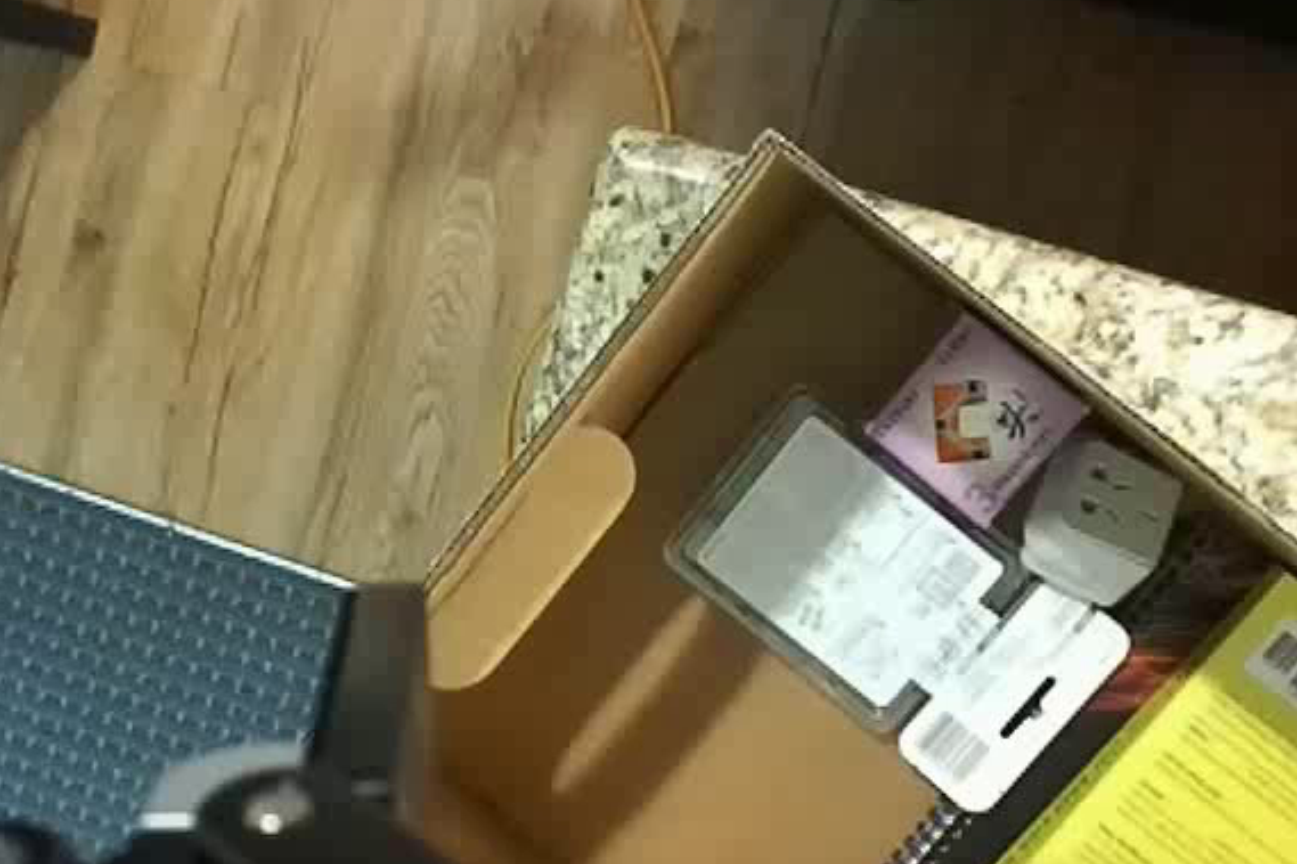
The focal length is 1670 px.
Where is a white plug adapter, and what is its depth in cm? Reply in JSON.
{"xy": [1099, 523], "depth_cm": 65.1}
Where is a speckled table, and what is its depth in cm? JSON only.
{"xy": [641, 219], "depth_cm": 70.8}
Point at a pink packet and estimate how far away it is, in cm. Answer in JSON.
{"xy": [974, 411], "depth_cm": 64.3}
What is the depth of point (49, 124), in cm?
170.5
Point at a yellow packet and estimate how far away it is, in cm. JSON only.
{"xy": [1197, 826], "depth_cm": 67.0}
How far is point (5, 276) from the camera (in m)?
1.74
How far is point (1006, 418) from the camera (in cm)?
64.1
